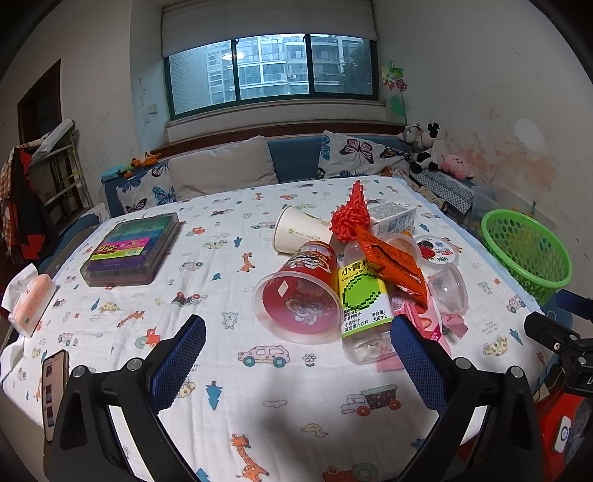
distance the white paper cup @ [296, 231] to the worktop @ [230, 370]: 8 inches.
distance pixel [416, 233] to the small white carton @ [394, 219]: 4 inches.
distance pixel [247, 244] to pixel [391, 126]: 67 inches.
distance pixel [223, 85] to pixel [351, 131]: 50 inches.
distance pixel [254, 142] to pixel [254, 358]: 47 inches.
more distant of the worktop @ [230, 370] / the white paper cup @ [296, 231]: The white paper cup.
